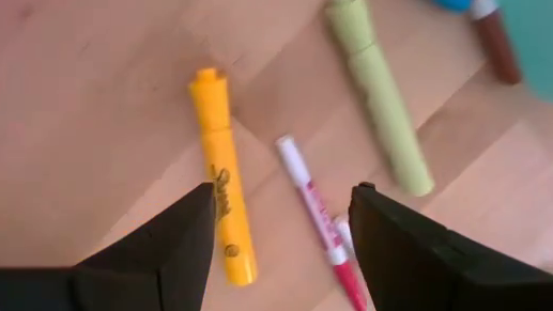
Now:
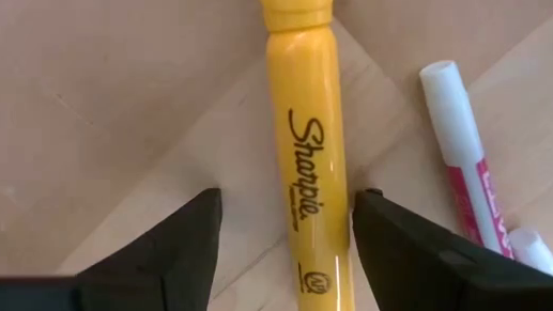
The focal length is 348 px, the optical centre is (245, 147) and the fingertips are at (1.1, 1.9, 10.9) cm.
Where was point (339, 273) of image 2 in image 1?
[245, 243]
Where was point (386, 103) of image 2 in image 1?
[262, 156]
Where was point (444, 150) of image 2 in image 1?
[292, 178]
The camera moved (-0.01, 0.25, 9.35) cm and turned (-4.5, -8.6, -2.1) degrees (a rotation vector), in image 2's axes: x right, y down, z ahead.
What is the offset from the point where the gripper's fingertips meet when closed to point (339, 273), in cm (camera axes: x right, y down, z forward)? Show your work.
Same point in image 1: (245, 243)
Lens distortion: small
Without the rotation = (245, 243) rotated by (4.5, 8.6, 2.1) degrees = (294, 216)
Parallax in y = 216 − 273 = -57 px
Pixels from centre = 216 − 147 = 69 px
Depth = (focal length × move down − pixels from centre × move ahead) / parallax = (348 × 0.25 − 69 × 9.35) / (-57) = (87 − 645.15) / (-57) = -558.15 / (-57) = 9.8 cm
Right of the camera = (x − centre x) × depth / focal length = (339 − 245) × 9.8 / 348 = 2.6 cm
Down from the camera = (y − centre y) × depth / focal length = (273 − 147) × 9.8 / 348 = 3.5 cm
From the fingertips = (right, down, depth) − fingertips = (2.6, 3.5, 9.8) − (1.1, 1.9, 10.9) = (1.5, 1.6, -1.1) cm
If I closed now, would that point be between the fingertips? maybe
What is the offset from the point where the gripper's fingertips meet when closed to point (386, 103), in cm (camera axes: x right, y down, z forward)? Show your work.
Same point in image 1: (262, 156)
Lens distortion: small
Without the rotation = (262, 156) rotated by (4.5, 8.6, 2.1) degrees = (315, 130)
Parallax in x = 315 − 386 = -71 px
Pixels from centre = 315 − 245 = 70 px
Depth = (focal length × move right − pixels from centre × move ahead) / parallax = (348 × (-0.01) − 70 × 9.35) / (-71) = (-3.48 − 654.5) / (-71) = -657.98 / (-71) = 9.3 cm
Right of the camera = (x − centre x) × depth / focal length = (386 − 245) × 9.3 / 348 = 3.8 cm
Down from the camera = (y − centre y) × depth / focal length = (103 − 147) × 9.3 / 348 = -1.2 cm
From the fingertips = (right, down, depth) − fingertips = (3.8, -1.2, 9.3) − (1.1, 1.9, 10.9) = (2.7, -3.1, -1.6) cm
If I closed now, would that point be between the fingertips? no
